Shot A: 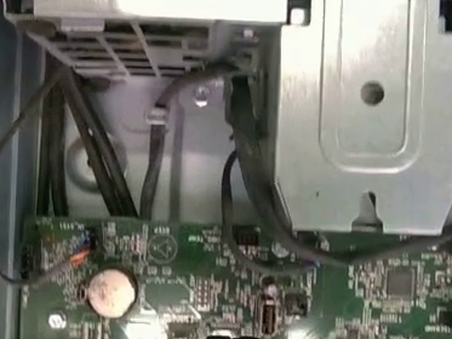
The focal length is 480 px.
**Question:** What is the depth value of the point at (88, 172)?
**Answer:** 0.216 m

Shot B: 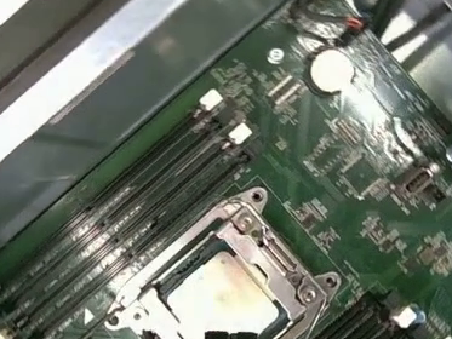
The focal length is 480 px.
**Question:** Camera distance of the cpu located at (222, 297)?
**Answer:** 0.230 m

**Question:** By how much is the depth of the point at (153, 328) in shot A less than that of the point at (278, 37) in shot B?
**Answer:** 0.033 m

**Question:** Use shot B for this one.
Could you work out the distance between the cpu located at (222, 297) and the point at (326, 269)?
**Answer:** 0.054 m

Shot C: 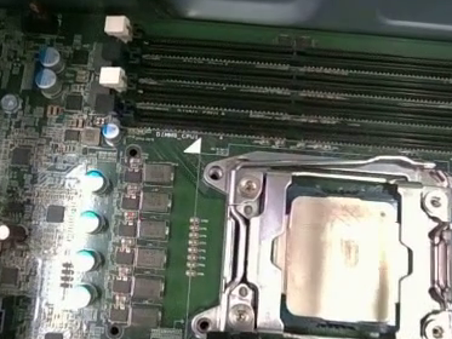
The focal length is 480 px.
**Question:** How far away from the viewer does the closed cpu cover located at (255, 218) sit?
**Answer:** 0.176 m

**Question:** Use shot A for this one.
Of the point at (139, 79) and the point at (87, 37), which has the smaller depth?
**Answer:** the point at (87, 37)

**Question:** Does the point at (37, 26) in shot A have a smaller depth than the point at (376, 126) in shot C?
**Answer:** yes

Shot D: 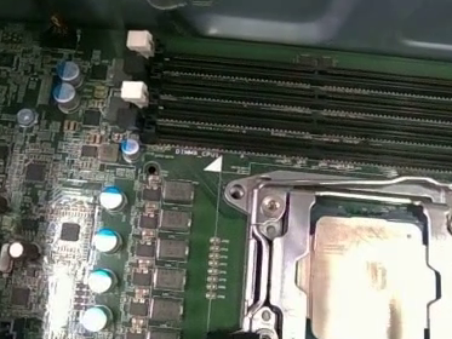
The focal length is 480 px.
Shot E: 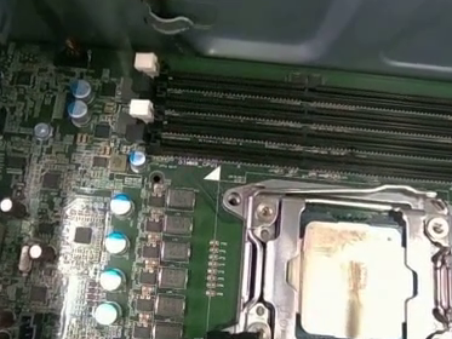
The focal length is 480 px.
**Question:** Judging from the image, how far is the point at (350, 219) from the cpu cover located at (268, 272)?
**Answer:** 0.040 m

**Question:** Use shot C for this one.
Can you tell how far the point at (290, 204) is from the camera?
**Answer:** 0.179 m

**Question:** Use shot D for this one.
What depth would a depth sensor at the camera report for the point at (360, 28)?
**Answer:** 0.185 m

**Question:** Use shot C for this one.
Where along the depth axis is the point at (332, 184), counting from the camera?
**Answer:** 0.184 m

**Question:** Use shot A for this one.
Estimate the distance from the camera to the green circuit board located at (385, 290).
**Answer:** 0.210 m

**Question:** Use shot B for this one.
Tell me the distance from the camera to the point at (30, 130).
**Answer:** 0.087 m

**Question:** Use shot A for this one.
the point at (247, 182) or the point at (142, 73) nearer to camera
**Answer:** the point at (247, 182)

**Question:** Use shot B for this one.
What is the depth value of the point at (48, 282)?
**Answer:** 0.231 m

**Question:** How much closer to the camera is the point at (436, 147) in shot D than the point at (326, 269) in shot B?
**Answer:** 0.053 m

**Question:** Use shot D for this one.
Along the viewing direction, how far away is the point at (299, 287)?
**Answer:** 0.167 m

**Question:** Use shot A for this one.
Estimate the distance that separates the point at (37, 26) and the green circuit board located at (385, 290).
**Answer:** 0.171 m

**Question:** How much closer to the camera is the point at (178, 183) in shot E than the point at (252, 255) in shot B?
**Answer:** 0.034 m

